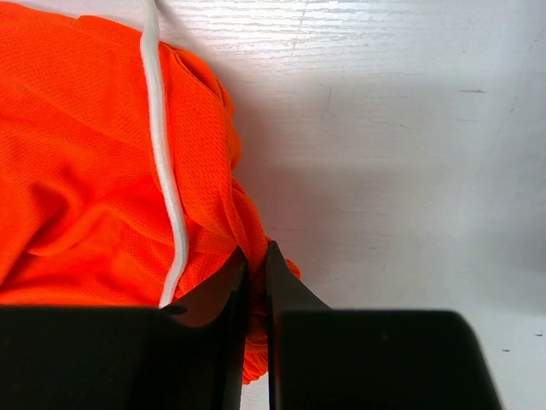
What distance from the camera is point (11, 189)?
0.620 ft

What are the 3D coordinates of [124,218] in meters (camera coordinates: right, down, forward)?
(-0.081, 0.004, 0.182)

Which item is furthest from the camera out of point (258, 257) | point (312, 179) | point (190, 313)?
point (312, 179)

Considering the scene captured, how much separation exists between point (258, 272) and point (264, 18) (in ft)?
0.399

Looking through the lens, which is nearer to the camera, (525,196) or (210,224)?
(210,224)

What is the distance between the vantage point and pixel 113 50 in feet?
0.522

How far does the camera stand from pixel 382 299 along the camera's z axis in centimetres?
21.9

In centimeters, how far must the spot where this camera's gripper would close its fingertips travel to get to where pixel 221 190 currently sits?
3.1

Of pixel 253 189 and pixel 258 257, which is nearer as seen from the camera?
pixel 258 257

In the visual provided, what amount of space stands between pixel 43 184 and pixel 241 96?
123 millimetres

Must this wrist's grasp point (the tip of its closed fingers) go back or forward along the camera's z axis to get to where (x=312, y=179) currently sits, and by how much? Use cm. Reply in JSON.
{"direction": "forward", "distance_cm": 4.2}

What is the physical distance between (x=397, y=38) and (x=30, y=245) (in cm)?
23.7

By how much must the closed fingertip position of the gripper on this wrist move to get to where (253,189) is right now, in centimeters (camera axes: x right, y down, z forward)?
(-0.5, -2.9, 4.9)

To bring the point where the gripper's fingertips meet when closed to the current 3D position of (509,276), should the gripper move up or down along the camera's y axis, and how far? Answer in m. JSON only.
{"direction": "down", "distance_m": 0.023}

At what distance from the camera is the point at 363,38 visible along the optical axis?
0.160 m

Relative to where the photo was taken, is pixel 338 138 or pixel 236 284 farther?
pixel 338 138

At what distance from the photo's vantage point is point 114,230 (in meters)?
0.193

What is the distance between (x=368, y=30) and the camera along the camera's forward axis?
0.158 meters

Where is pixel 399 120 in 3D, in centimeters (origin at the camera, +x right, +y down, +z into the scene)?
(6.6, -4.6, 17.3)

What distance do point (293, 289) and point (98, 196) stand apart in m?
0.147

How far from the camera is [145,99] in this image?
162mm

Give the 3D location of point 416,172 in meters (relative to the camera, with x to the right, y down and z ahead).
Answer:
(0.079, -0.020, 0.183)

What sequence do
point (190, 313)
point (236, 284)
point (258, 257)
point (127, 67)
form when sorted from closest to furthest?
point (190, 313) → point (236, 284) → point (258, 257) → point (127, 67)

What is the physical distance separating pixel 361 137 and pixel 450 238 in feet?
0.268

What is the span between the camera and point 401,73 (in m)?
0.164

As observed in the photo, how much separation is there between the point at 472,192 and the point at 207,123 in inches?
5.78

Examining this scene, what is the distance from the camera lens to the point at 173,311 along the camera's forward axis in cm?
7.4
